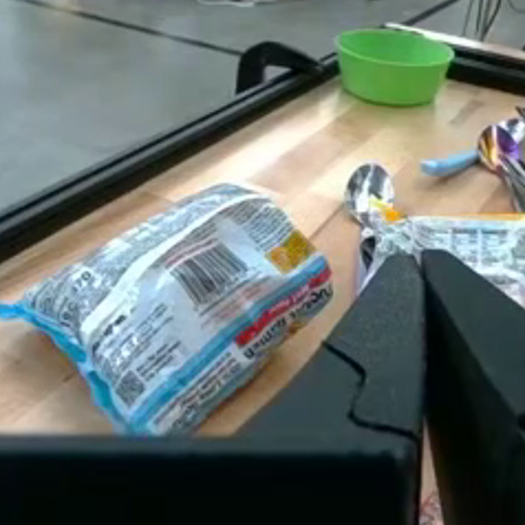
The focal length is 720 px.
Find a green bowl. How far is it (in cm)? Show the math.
Position in the image: (391, 65)
Endpoints: (340, 67), (448, 67)
Size in pixels = 448 - 340 = 108 px
True size ≈ 10.7 cm
Depth = focal length * true size / size in pixels = 720 * 10.7 / 108 = 71.3 cm
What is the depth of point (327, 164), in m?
0.566
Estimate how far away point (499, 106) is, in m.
0.730
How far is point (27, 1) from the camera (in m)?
3.870
